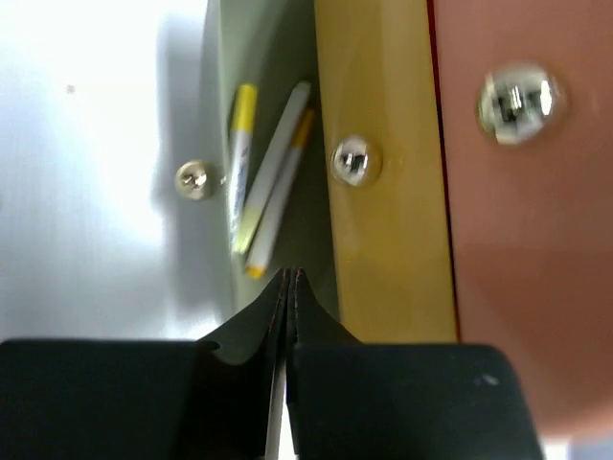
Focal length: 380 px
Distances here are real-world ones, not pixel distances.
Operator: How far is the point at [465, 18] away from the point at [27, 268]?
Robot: 26.2 centimeters.
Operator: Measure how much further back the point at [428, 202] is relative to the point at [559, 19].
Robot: 4.4 centimeters.
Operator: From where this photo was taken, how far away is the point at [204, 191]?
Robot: 20.7 centimeters.
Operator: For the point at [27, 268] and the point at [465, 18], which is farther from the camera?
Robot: The point at [27, 268].
